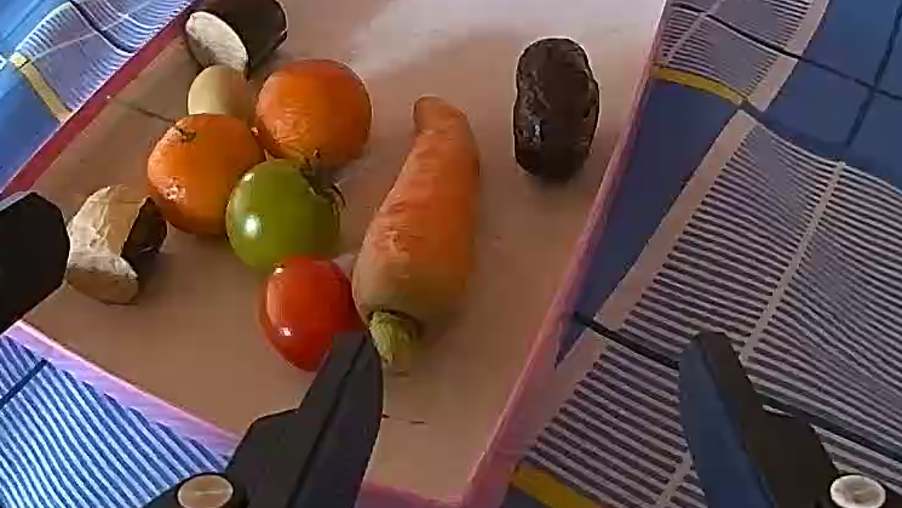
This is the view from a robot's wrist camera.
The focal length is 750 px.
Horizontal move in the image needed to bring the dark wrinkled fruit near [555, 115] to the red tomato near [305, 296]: left.
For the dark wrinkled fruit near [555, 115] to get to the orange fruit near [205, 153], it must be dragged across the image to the left.
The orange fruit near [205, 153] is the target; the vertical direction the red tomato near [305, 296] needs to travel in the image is up.
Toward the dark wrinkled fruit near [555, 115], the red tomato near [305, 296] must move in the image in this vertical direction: up.
